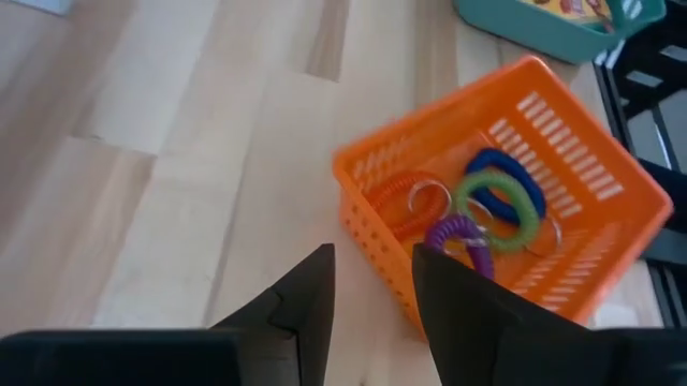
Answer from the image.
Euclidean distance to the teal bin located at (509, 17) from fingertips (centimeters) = 25.8
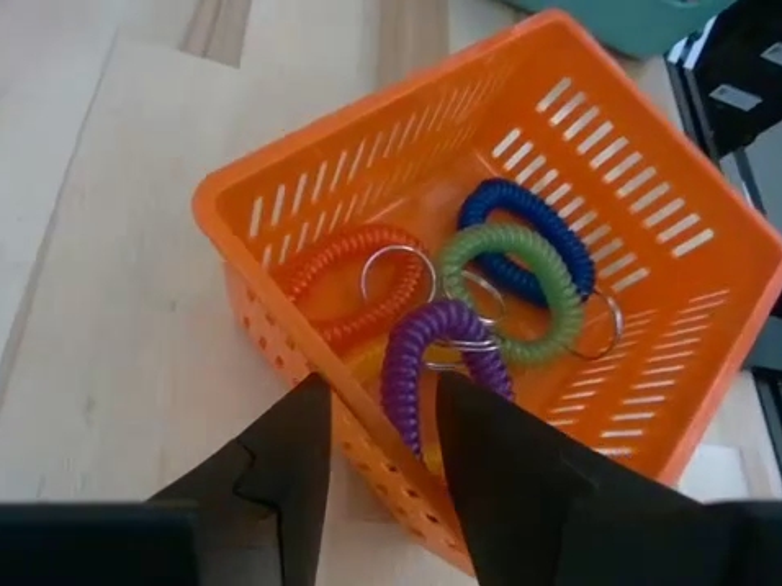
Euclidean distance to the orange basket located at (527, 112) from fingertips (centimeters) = 13.7
